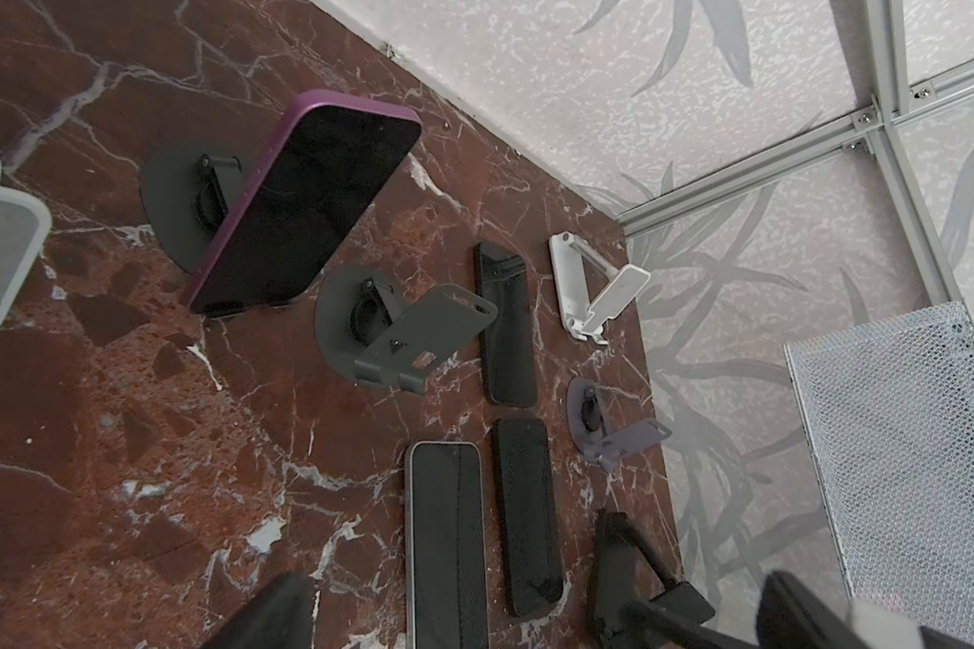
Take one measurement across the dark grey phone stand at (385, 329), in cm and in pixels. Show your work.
Real size ≈ 10.0 cm
Edge pixels: (316, 315), (463, 346)
Apparent size = √((463 − 316)² + (346 − 315)²) = 150 px
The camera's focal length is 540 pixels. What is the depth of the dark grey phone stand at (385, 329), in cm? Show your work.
Depth = focal length × real size ÷ apparent size = 540 × 10.0 ÷ 150 = 36.0 cm
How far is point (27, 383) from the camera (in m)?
0.23
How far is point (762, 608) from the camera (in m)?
0.10
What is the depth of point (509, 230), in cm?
57.3
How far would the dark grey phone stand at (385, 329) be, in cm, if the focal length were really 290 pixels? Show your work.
Depth = focal length × real size ÷ apparent size = 290 × 10.0 ÷ 150 = 19.3 cm
